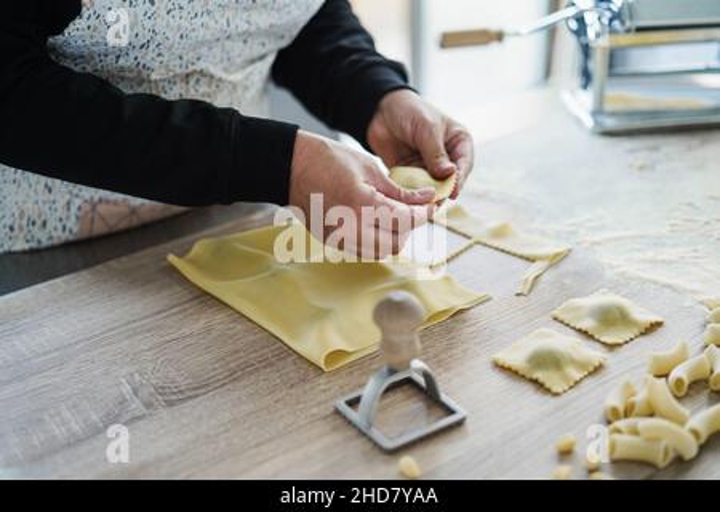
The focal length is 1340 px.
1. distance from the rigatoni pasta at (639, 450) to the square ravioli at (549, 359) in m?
0.107 m
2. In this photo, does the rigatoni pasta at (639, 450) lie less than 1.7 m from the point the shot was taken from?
Yes
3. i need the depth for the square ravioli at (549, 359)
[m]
0.892 m
